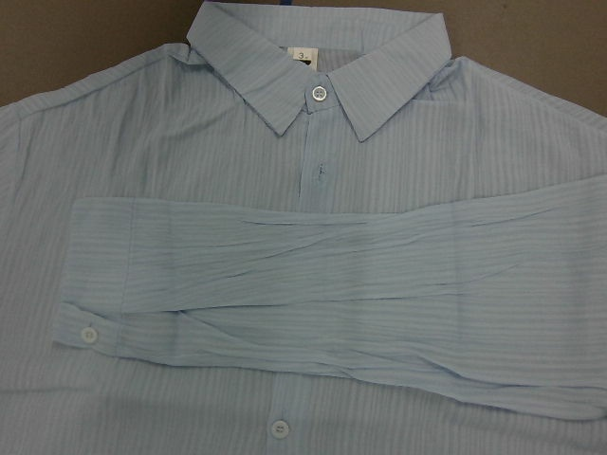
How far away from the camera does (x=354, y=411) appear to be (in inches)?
12.08

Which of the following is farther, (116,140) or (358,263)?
(116,140)

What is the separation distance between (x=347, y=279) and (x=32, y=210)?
0.256 metres

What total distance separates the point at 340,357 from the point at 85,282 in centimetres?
20.2

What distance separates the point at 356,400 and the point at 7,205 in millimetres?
312

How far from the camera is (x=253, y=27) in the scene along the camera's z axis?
1.223ft

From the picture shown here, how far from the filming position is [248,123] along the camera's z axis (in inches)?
14.08

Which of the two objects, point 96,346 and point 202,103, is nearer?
point 96,346

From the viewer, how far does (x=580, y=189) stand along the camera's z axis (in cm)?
33.3

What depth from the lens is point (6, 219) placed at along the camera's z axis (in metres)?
0.350

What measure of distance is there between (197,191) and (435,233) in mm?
187

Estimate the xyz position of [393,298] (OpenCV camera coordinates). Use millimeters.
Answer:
(65, 53, 322)

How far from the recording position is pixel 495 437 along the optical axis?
0.299m

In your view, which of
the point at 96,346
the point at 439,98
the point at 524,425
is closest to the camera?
the point at 524,425

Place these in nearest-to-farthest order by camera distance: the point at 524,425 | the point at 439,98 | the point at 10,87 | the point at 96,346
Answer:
the point at 524,425
the point at 96,346
the point at 439,98
the point at 10,87

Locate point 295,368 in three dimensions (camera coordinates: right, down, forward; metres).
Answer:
(-0.007, 0.102, 0.315)

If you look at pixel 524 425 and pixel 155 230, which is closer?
pixel 524 425

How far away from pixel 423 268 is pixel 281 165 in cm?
13.6

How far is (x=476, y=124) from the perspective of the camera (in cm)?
34.7

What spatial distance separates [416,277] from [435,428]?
0.105 meters

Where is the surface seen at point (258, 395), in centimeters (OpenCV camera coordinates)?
(-3.3, 12.1, 31.3)

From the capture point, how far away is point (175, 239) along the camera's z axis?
1.113ft

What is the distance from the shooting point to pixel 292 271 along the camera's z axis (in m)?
0.330
